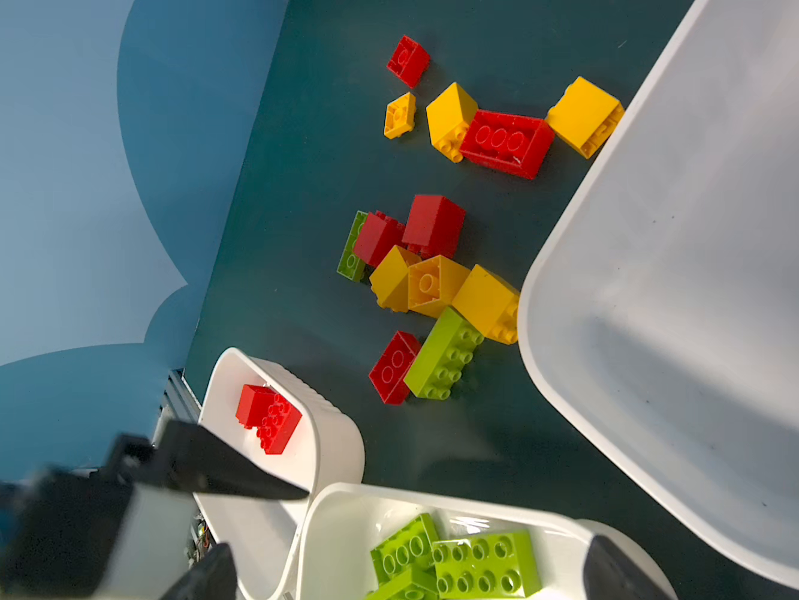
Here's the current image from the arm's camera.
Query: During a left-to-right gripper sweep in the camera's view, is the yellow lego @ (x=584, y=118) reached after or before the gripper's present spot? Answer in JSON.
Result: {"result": "after"}
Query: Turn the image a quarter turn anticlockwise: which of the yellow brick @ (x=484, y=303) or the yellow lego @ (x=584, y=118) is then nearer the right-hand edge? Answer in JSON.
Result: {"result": "the yellow brick"}
